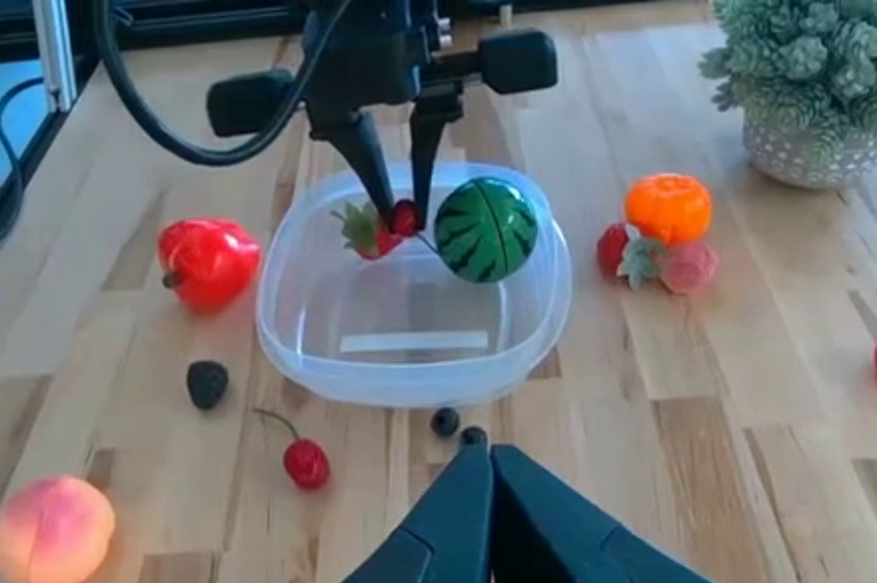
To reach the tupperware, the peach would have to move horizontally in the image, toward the right.
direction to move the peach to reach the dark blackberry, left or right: right
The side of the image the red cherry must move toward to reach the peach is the left.
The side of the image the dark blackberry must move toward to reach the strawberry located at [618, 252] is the right.
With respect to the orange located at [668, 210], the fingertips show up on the left side of the frame.
